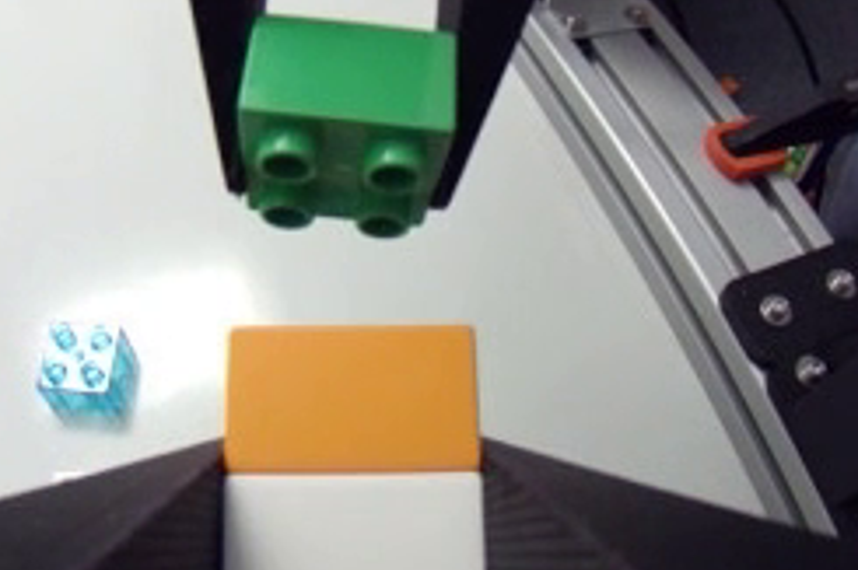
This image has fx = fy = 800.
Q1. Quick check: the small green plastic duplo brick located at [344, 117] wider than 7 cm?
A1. no

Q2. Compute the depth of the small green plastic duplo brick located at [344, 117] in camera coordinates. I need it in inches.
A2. About 4.4 in from the camera.

